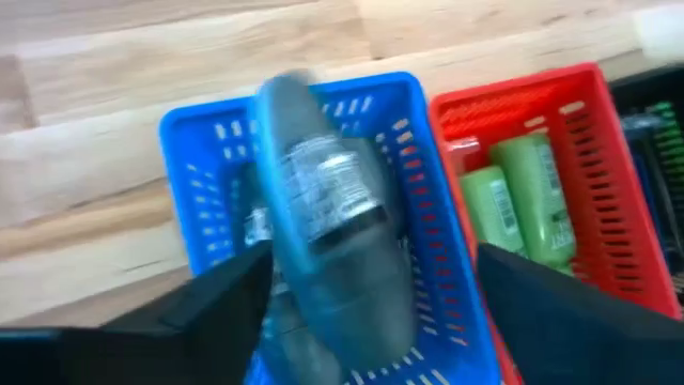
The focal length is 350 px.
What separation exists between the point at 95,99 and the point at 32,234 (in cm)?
7.7

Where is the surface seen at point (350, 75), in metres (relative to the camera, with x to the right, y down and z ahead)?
(0.003, -0.083, 0.240)

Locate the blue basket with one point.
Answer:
[202, 139]

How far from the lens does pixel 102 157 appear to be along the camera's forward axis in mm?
185

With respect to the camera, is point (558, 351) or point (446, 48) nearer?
point (558, 351)

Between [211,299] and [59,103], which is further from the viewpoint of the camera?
[59,103]

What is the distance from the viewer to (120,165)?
0.613ft

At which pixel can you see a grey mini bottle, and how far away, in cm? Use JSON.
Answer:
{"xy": [326, 215], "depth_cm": 13.1}

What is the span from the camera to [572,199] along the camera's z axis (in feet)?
0.773

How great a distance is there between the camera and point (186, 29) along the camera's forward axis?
0.210 metres

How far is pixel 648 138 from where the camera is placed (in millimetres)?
277

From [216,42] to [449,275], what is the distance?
196 millimetres

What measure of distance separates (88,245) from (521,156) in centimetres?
26.3

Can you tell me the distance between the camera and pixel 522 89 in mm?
205

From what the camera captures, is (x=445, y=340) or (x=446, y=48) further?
(x=446, y=48)

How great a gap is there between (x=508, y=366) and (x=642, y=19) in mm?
389

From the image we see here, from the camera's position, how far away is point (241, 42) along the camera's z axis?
21.9cm

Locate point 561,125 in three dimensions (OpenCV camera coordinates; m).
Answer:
(0.147, -0.048, 0.233)

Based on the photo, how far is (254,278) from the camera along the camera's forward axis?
8.7cm
